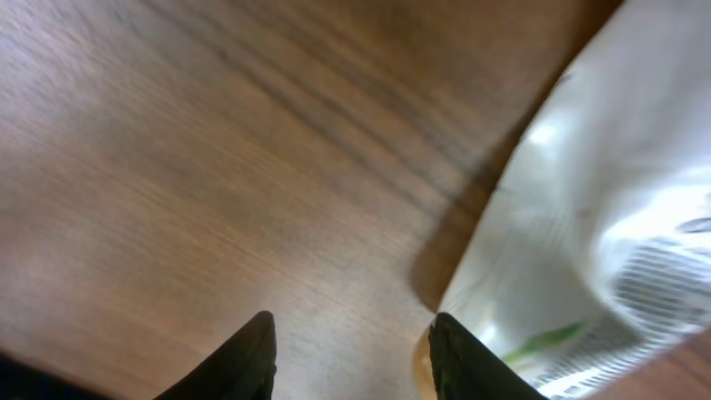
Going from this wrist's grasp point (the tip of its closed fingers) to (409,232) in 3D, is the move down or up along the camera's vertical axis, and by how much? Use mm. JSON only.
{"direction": "up", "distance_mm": 22}

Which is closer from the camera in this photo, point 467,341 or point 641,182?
point 467,341

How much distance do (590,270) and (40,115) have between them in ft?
0.707

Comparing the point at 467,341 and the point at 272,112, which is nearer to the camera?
the point at 467,341

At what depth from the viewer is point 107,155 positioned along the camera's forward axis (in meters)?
0.143

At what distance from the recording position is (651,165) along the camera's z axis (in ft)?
0.344

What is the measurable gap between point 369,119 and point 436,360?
7.3 cm

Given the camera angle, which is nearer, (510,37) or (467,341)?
(467,341)

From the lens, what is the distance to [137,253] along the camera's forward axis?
0.576 ft

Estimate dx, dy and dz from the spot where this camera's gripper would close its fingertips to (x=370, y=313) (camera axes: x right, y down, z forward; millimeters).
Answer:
(9, 20, 77)

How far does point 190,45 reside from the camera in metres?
0.112

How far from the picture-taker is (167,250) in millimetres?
170

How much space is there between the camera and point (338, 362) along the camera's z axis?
0.201 m

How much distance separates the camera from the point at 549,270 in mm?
137

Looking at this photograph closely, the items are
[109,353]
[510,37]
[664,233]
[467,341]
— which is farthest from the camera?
[109,353]

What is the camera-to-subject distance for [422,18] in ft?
0.318

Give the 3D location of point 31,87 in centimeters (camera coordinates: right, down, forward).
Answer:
(-11.7, -4.1, 13.0)

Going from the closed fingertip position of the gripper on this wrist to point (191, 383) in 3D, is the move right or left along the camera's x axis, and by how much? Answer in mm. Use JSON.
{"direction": "left", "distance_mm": 26}

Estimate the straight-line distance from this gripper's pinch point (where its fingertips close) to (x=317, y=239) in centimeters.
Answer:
6.0

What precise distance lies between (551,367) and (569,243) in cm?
6.7

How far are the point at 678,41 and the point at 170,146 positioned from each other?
0.518ft

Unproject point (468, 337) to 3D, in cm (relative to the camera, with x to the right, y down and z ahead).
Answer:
(2.5, 3.0, 7.8)

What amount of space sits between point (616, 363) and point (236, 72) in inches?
7.54

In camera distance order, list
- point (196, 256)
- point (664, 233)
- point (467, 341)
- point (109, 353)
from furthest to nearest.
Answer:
point (109, 353), point (196, 256), point (664, 233), point (467, 341)

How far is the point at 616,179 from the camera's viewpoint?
0.362 feet

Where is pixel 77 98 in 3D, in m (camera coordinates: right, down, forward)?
(-0.100, -0.037, 0.130)

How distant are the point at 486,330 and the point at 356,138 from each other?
0.104 metres
